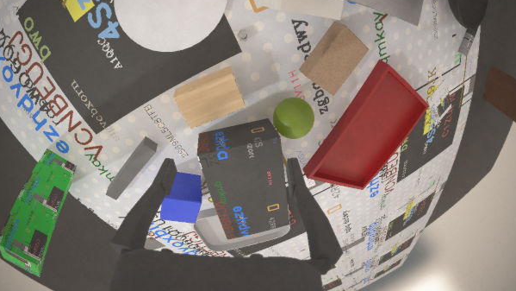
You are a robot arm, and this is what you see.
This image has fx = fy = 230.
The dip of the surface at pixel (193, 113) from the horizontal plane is 0 deg.
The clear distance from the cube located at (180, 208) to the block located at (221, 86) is 78 mm.
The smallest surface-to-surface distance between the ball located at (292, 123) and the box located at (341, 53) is 20 mm.
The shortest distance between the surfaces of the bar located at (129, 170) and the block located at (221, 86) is 52 mm.
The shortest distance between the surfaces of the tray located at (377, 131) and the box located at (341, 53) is 40 mm.
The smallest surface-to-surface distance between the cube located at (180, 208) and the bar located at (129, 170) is 28 mm.
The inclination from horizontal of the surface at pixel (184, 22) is 0 deg.
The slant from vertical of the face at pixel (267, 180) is 80 deg.
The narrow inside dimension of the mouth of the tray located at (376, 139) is 120 mm.
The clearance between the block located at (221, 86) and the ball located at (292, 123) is 31 mm.
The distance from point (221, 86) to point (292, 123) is 73 mm.
